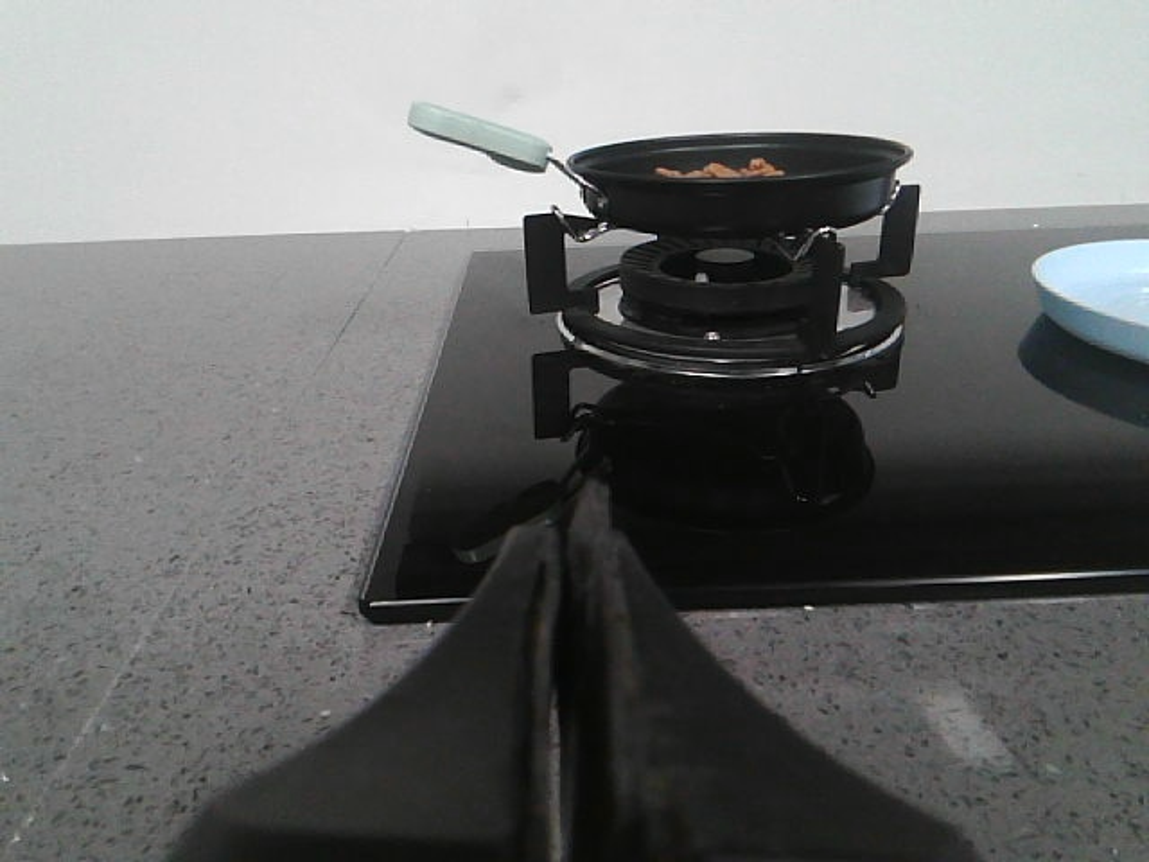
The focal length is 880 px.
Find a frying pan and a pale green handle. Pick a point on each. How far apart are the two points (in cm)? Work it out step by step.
Frying pan: at (835, 184), depth: about 36.4 cm
Pale green handle: at (512, 148), depth: about 38.5 cm
Offset in the image plane: about 13.6 cm
Depth offset = 38.5 - 36.4 = 2.1 cm
Straight-line distance = sqrt(offset in the image plane^2 + depth offset^2) = sqrt(13.6^2 + 2.1^2) = 13.8 cm
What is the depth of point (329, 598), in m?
0.259
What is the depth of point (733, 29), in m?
0.665
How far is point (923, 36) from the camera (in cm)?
67.2
